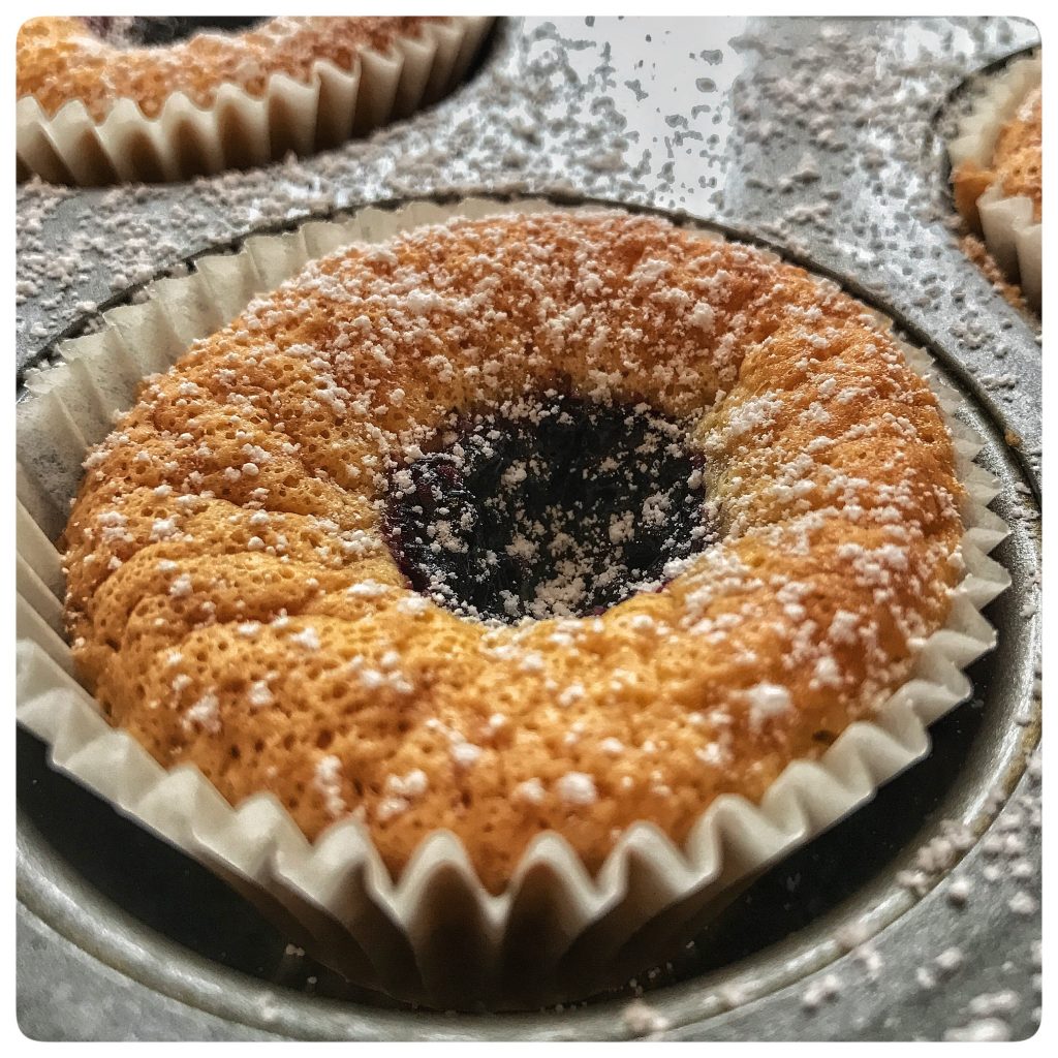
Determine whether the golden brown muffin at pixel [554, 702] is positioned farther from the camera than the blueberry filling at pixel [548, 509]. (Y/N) N
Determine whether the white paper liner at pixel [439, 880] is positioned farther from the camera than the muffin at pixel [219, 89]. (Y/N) N
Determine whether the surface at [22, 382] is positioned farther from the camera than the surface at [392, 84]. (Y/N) N
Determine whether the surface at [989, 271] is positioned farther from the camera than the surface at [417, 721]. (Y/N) Y
